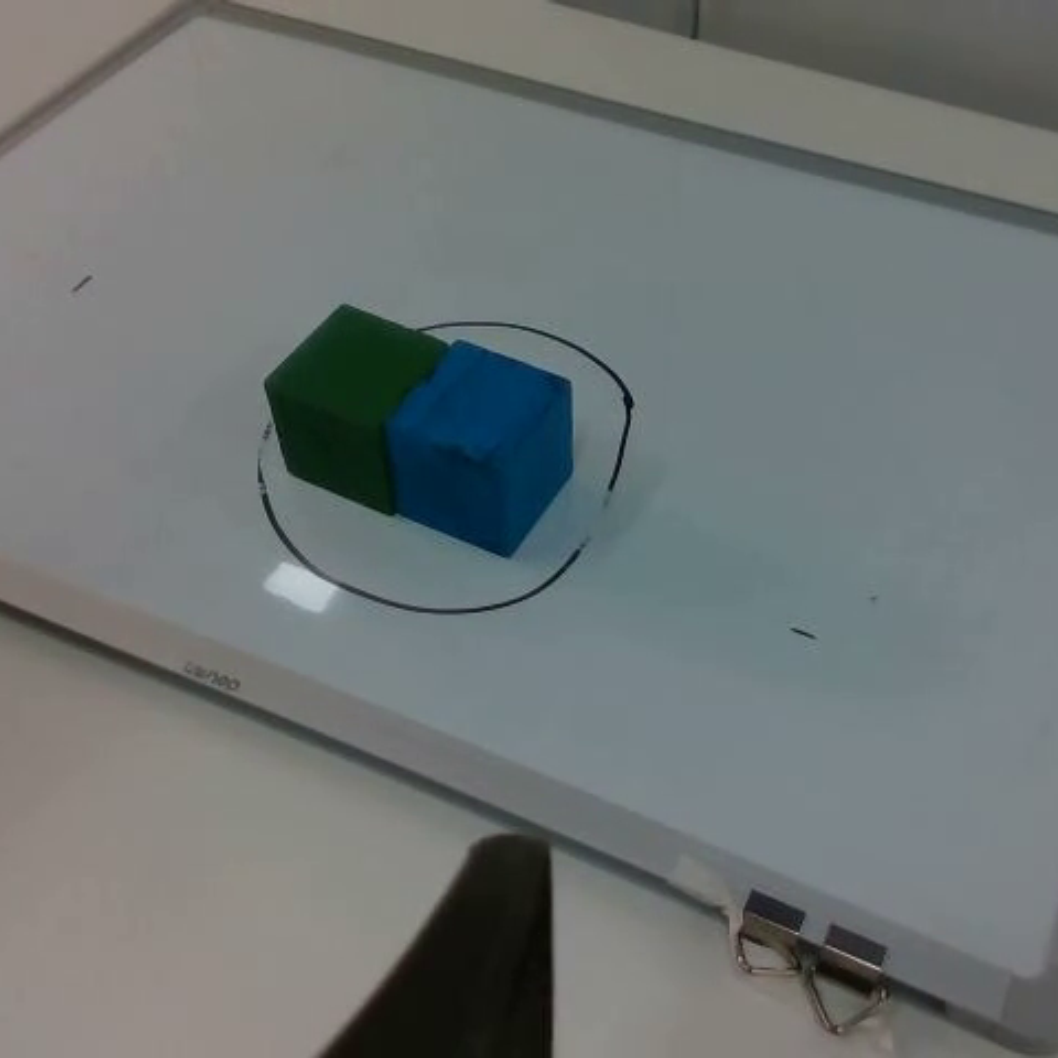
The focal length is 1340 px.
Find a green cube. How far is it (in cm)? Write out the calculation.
Position in the image: (333, 395)
Opposite edges: (317, 483), (373, 315)
Span in pixels = √((373 − 317)² + (483 − 315)²) = 177 px
Real span ≈ 6.7 cm
Distance = focal length × real span ÷ span in pixels = 1340 × 6.7 ÷ 177 = 50.7 cm
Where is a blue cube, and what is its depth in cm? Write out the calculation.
Position in the image: (481, 435)
Opposite edges: (444, 533), (513, 359)
Span in pixels = √((513 − 444)² + (533 − 359)²) = 187 px
Real span ≈ 6.9 cm
Distance = focal length × real span ÷ span in pixels = 1340 × 6.9 ÷ 187 = 49.4 cm
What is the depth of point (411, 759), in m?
0.444
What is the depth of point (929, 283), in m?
0.608
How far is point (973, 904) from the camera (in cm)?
41.2
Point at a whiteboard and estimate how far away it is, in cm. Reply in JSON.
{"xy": [818, 671], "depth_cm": 46.8}
